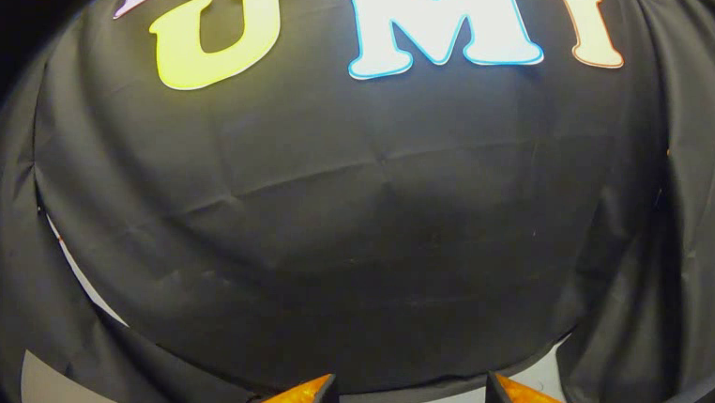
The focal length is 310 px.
> distance camera the point at column 592, row 197
Roughly is fine.
Relative to the camera, the point at column 592, row 197 sits at a depth of 618 millimeters.
> Depth estimate for the black cloth wall at column 373, row 220, please. Roughly is fine.
The picture puts the black cloth wall at column 373, row 220 at a depth of 633 millimeters.
> camera to the point at column 661, row 204 distance pls
Roughly is fine.
The estimated depth of the point at column 661, row 204 from the camera is 469 millimeters.
> Need depth of the point at column 322, row 178 from the camera. Roughly is fine.
From where the picture was taken, the point at column 322, row 178 is about 608 millimeters away.
> At what distance from the camera does the point at column 448, row 222 appear? Roughly is fine.
The camera depth at the point at column 448, row 222 is 631 millimeters.
> From the point at column 600, row 378, how far is the black cloth wall at column 373, row 220? Roughly is fine.
The direct distance between the point at column 600, row 378 and the black cloth wall at column 373, row 220 works out to 905 millimeters.
> what is distance of the point at column 407, row 190 to the camera
Roughly is fine.
From the viewpoint of this photo, the point at column 407, row 190 is 609 millimeters away.
